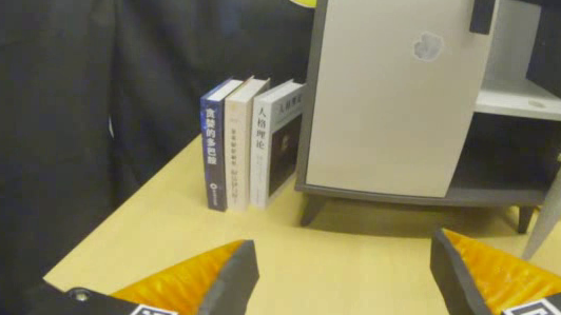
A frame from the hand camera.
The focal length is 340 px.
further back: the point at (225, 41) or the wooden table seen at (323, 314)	the point at (225, 41)
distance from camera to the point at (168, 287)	0.118 metres
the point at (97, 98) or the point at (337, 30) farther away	the point at (97, 98)
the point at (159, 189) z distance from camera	0.712 metres
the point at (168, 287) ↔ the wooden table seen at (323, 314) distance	0.419 metres
